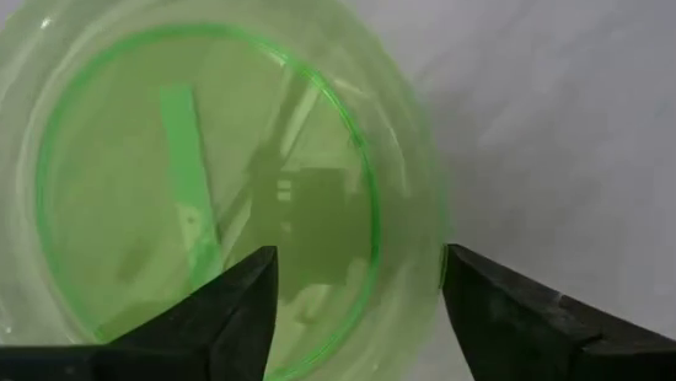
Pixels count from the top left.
Input: I'd like the distance from the camera to the green plate at (x=192, y=172). (in inches) Roughly is fine.
Output: Roughly 4 inches.
Input: quick q: the surface at (x=155, y=43) under 2 inches from the cam?
Output: No.
Input: How far back from the lens is the surface at (x=306, y=347) (inches)? Roughly is fine.
Output: Roughly 4 inches.
Input: So how far away from us is the surface at (x=133, y=199) in this picture (inches)? Roughly is fine.
Output: Roughly 4 inches.
Input: Is the surface at (x=656, y=199) in excess of 2.3 inches from the lens?
Output: Yes.
Input: The surface at (x=140, y=184) is how far from the camera (inches)? Roughly is fine.
Output: Roughly 4 inches.
Input: What distance is the surface at (x=466, y=375) from the camera at (inches)? Roughly is fine.
Output: Roughly 4 inches.
Input: Work out how far the surface at (x=445, y=368) is from the camera's viewpoint. (in inches) Roughly is fine.
Output: Roughly 4 inches.
